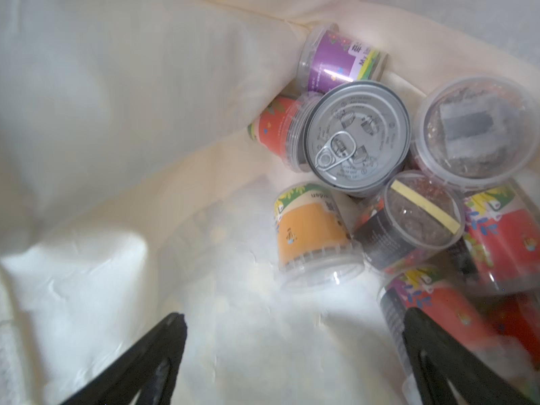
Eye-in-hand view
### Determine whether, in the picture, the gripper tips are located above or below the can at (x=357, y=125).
below

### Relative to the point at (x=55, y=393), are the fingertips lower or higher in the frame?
higher

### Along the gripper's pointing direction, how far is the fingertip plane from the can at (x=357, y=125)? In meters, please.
0.113 meters

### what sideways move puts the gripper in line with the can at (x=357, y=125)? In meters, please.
right by 0.045 meters

